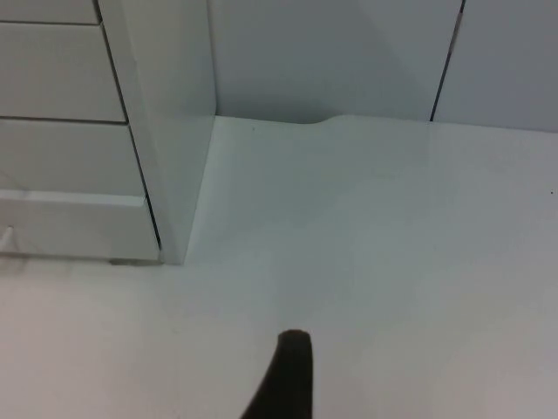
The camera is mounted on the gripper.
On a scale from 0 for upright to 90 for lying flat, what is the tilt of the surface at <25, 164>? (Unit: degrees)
3 degrees
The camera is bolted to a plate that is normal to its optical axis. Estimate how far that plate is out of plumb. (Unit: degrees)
47 degrees
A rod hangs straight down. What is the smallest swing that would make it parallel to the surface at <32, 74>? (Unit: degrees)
0 degrees
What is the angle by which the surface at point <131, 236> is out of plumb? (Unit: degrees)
1 degree
